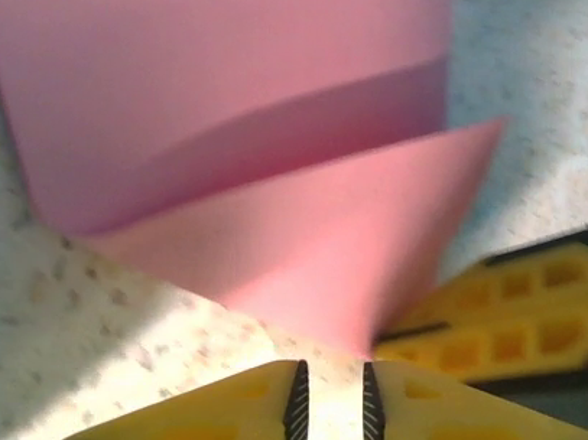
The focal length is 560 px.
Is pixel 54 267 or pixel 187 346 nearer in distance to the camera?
pixel 54 267

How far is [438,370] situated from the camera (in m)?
0.133

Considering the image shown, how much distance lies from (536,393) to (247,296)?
0.196ft

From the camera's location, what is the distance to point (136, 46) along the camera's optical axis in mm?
87

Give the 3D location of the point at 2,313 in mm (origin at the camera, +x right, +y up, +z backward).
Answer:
(-43, -14, -86)

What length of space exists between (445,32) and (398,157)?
0.111ft

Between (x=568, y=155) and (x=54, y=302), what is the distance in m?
0.183

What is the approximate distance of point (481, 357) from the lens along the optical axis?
126 millimetres

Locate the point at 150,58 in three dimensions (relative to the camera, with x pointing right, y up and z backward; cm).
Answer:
(-2.3, 2.6, -8.9)

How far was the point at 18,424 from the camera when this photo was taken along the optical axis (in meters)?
0.094

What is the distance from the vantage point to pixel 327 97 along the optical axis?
0.116 m

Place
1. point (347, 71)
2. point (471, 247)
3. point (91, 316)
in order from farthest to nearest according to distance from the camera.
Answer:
point (471, 247)
point (347, 71)
point (91, 316)

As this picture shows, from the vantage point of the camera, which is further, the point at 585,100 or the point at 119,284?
the point at 585,100

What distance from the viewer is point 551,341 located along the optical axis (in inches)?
4.64

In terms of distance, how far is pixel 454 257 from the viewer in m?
0.169

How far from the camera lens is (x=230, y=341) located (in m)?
0.118

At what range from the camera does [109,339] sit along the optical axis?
100 mm

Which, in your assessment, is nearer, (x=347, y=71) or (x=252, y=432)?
(x=252, y=432)

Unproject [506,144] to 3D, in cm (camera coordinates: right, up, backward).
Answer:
(6.6, 2.3, -17.0)

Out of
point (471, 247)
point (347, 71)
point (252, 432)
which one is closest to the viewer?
point (252, 432)

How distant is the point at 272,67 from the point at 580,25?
13.3cm

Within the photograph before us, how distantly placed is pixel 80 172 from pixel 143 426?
1.53 inches
